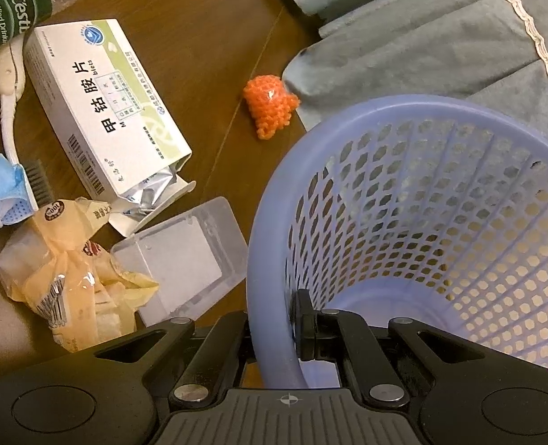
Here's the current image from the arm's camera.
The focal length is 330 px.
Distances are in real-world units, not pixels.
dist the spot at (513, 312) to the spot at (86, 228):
29.5 cm
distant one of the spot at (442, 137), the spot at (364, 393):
the spot at (442, 137)
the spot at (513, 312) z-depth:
22.1 cm
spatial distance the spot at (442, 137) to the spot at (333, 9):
69.9 cm
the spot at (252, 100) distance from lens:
40.1 cm
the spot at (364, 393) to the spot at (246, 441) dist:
2.6 cm
